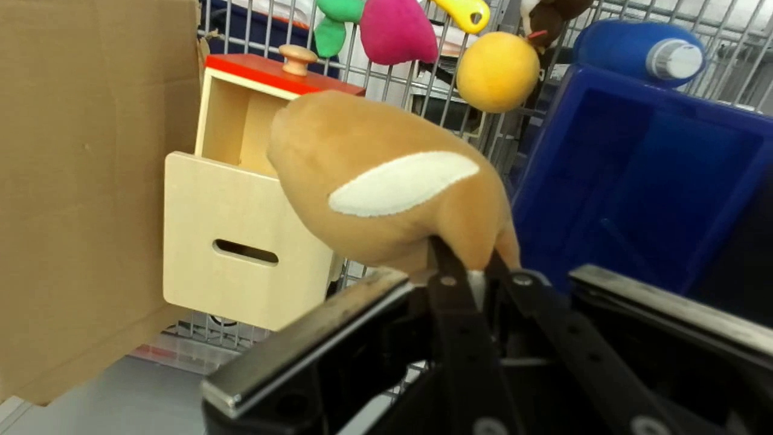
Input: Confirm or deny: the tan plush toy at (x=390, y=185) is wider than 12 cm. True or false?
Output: false
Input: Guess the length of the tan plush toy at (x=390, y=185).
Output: around 9.7 cm
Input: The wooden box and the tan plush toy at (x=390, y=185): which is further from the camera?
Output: the wooden box
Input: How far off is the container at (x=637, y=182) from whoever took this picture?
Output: around 40.4 cm
